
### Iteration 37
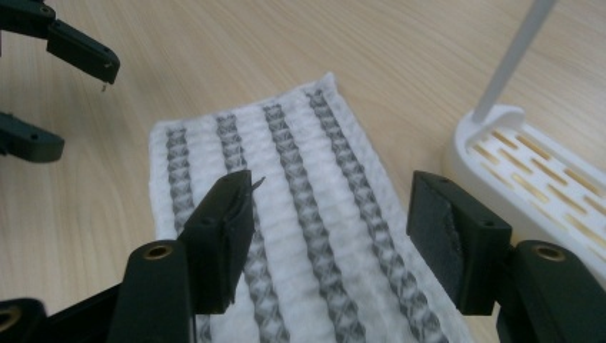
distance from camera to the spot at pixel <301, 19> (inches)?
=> ~11 in
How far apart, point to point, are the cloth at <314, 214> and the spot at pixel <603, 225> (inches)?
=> ~6 in
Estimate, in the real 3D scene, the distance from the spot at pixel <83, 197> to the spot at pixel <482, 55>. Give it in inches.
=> ~12 in

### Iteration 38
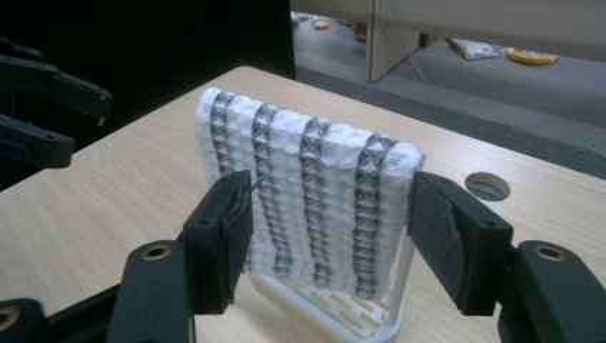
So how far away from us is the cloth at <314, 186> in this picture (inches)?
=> ~7 in
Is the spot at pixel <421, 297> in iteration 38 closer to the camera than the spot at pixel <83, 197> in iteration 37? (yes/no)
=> no
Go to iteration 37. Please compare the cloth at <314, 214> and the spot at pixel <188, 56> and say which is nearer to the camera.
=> the cloth at <314, 214>
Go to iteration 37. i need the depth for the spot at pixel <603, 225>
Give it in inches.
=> ~6 in
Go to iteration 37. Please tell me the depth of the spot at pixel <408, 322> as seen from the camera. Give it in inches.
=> ~6 in
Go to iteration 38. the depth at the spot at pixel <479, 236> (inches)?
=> ~3 in
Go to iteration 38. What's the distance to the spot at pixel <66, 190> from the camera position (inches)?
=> ~18 in
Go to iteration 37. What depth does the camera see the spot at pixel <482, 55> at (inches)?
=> ~10 in
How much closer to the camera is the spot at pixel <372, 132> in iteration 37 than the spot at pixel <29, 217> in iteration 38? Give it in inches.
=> 8 in
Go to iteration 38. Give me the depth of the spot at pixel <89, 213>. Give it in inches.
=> ~16 in
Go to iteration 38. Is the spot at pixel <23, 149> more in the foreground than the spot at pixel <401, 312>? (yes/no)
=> yes
